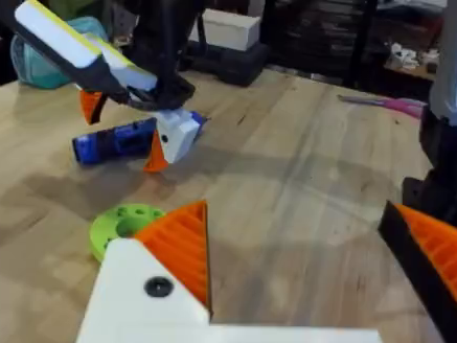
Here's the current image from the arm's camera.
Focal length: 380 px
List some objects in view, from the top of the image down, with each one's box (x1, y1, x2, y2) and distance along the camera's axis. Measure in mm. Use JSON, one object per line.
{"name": "white box", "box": [190, 9, 260, 51], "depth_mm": 818}
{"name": "teal plastic container", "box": [10, 17, 108, 89], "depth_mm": 666}
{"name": "pink scissors", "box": [338, 95, 426, 119], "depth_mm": 823}
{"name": "green plastic ring", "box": [90, 204, 165, 262], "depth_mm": 397}

